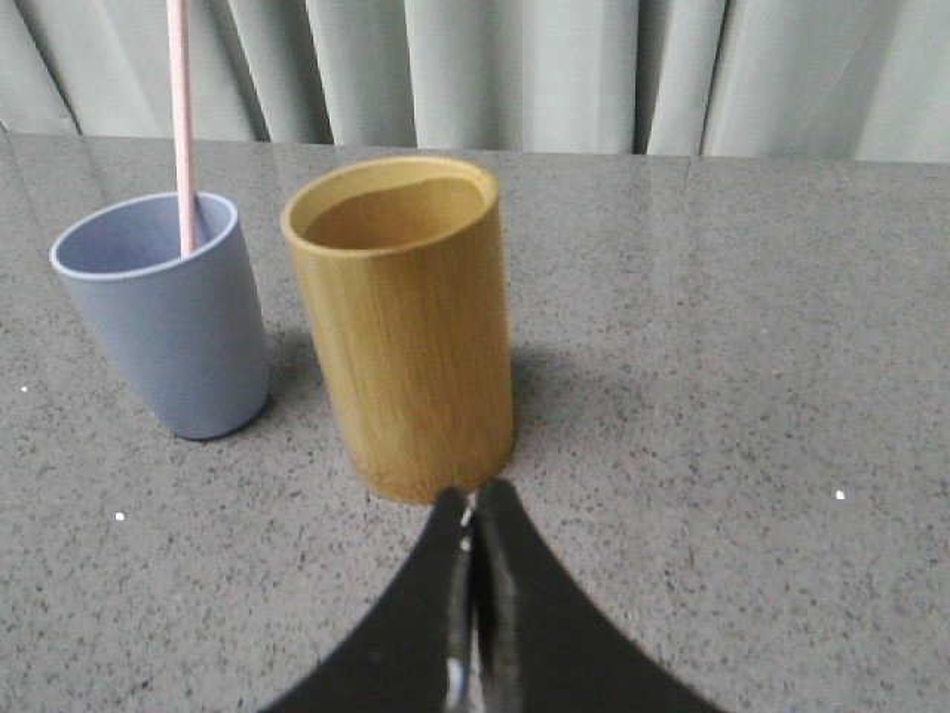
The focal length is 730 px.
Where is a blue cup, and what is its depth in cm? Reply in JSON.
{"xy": [175, 320], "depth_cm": 30.6}
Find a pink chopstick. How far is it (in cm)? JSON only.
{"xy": [186, 89], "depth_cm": 32.1}
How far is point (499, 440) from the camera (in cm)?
31.7
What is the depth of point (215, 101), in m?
0.68
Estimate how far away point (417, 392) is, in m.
0.27
